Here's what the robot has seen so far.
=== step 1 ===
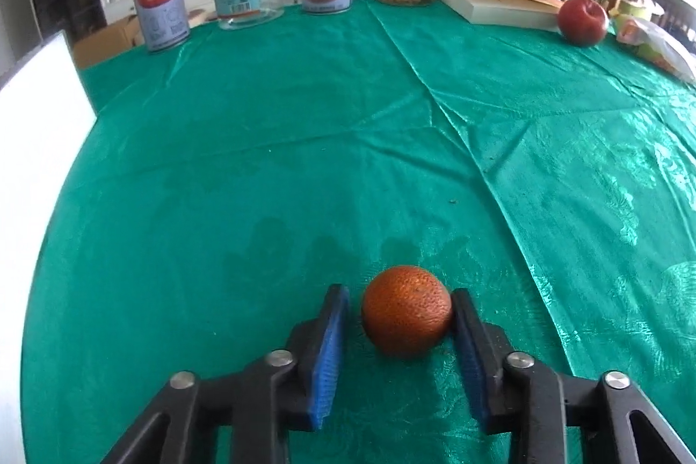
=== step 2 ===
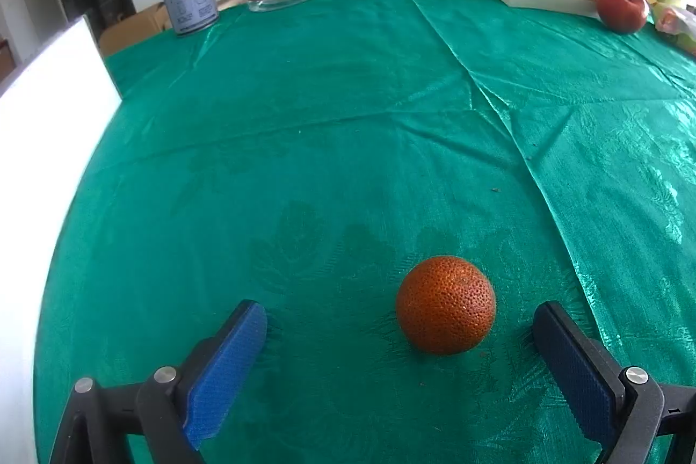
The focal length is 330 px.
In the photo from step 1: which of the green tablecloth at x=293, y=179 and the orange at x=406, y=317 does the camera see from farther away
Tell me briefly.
Probably the green tablecloth.

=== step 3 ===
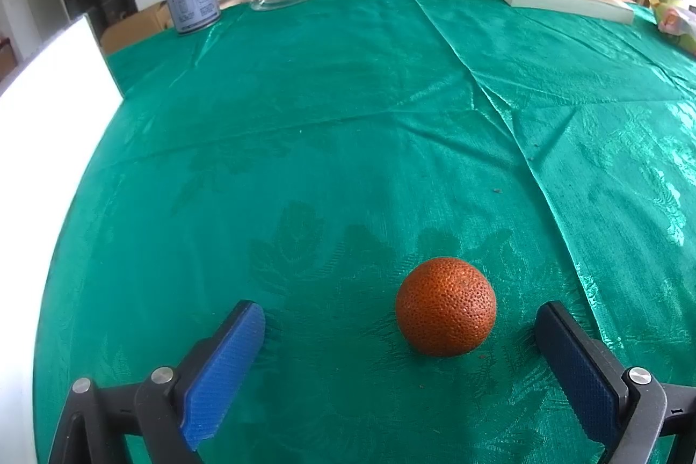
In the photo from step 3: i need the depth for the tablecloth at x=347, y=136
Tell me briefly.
It's roughly 169 mm from the lens.

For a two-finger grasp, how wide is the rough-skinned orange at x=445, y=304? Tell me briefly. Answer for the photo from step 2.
Somewhere near 30 mm.

